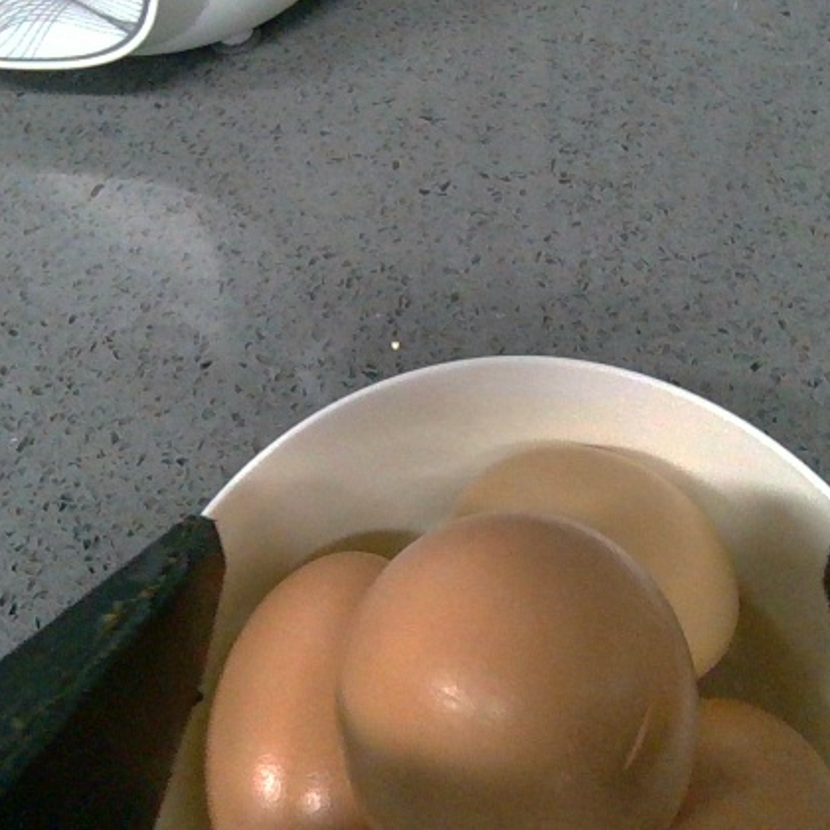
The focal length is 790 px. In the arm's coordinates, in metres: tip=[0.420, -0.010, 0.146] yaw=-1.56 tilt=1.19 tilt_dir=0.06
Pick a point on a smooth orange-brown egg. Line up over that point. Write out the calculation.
Smooth orange-brown egg: pixel (516, 674)
Spot straight below the gripper: (510, 541)
Error right in the picture ≈ 0.001 m
Error up in the picture ≈ -0.020 m
Picture right, in the arm's axes = (cos(yaw), sin(yaw)) = (cos(-1.56), sin(-1.56)) = (0.011, -1.000)
Picture up, in the arm's axes = (-sin(yaw), cos(yaw)) = (1.000, 0.011)
Move = error right * picture right + error up * picture up = 0.001 * (0.011, -1.000) + (-0.020) * (1.000, 0.011) = (-0.020, -0.001) m
New position = tip + move = (0.420, -0.010) + (-0.020, -0.001) = (0.400, -0.011) m
Distance to move = sqrt((-0.020)^2 + (-0.001)^2) = 0.02002 m
Lined up to begin with (within 0.02 m)? 0.02002 >= 0.02, so no
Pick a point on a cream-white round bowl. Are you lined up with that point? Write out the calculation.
Cream-white round bowl: pixel (410, 404)
Spot straight below the gripper: (510, 541)
Error right in the picture ≈ -0.018 m
Error up in the picture ≈ 0.036 m
Picture right, in the arm's axes = (cos(yaw), sin(yaw)) = (cos(-1.56), sin(-1.56)) = (0.011, -1.000)
Picture up, in the arm's axes = (-sin(yaw), cos(yaw)) = (1.000, 0.011)
Move = error right * picture right + error up * picture up = -0.018 * (0.011, -1.000) + 0.036 * (1.000, 0.011) = (0.036, 0.018) m
New position = tip + move = (0.420, -0.010) + (0.036, 0.018) = (0.456, 0.008) m
Distance to move = sqrt(0.036^2 + 0.018^2) = 0.040 m
Lined up (within 0.02 m)? 0.040 >= 0.02, so no
